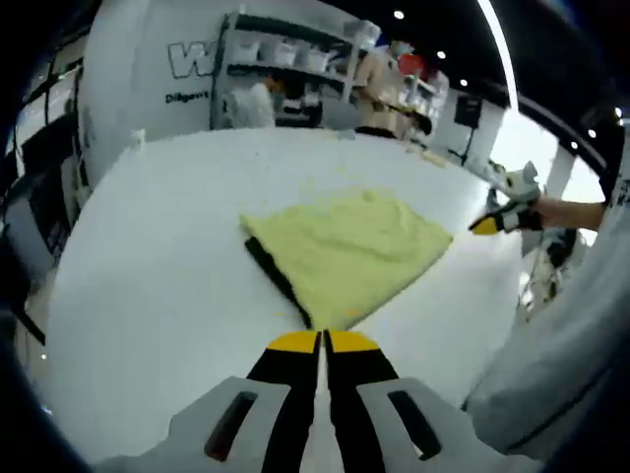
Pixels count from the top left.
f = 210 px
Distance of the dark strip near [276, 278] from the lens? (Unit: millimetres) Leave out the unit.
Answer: 240
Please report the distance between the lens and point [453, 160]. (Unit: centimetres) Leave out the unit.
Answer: 187.8
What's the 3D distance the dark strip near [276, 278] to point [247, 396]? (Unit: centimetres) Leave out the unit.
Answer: 18.9
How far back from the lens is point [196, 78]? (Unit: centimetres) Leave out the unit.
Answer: 146.2
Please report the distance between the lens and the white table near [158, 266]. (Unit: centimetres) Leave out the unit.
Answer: 21.2
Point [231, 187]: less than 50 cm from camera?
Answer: yes
